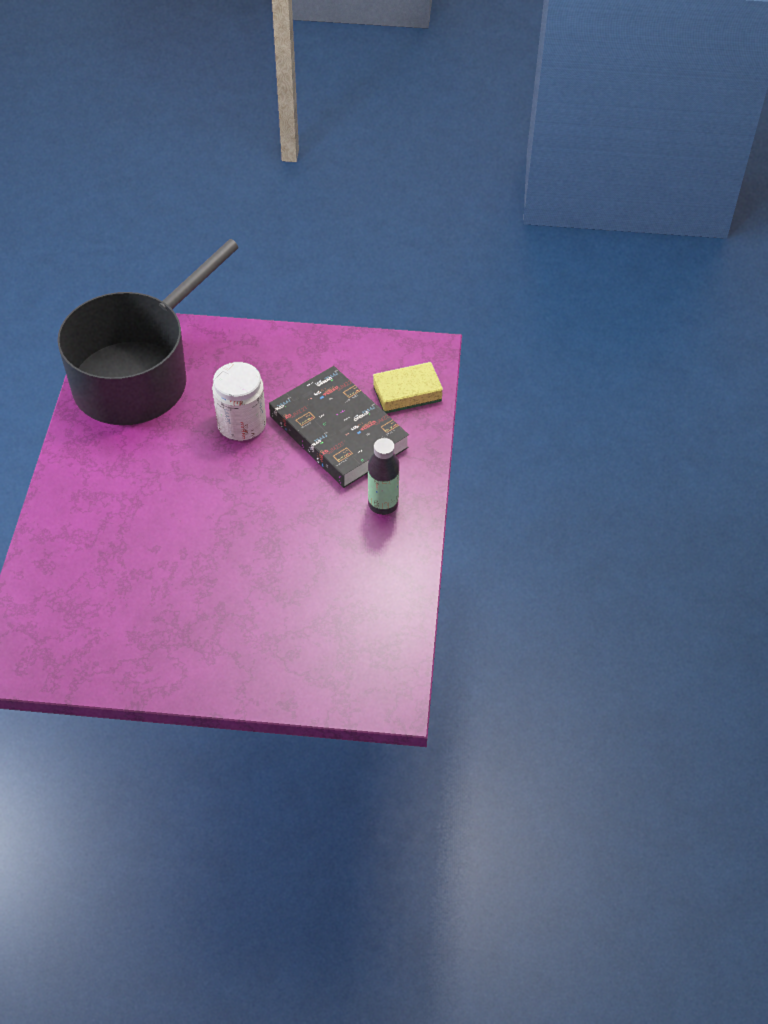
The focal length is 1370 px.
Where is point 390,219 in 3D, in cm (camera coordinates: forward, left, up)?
(366.2, -1.7, 78.4)

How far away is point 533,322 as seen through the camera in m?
3.426

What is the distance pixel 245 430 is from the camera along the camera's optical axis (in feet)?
7.285

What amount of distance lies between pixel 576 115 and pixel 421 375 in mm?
1368

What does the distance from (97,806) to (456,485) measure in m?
1.065

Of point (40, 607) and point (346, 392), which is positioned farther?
point (346, 392)

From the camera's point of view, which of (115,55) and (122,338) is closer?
(122,338)

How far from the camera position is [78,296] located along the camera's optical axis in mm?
3468

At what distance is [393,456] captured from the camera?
2.072m

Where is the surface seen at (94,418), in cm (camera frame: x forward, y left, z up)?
(226.8, 48.0, 15.5)

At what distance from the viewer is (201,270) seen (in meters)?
2.305

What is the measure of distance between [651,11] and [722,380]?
87.2 cm

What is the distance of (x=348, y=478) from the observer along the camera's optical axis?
2.180 meters

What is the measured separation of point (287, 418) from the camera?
7.324 feet

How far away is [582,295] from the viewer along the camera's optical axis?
11.443 feet

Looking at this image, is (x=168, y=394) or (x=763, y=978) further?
(x=763, y=978)

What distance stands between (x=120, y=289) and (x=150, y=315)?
48.00 inches

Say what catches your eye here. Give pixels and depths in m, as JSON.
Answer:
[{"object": "jar", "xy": [239, 401], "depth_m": 2.171}, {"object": "sponge", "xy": [407, 387], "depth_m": 2.279}]
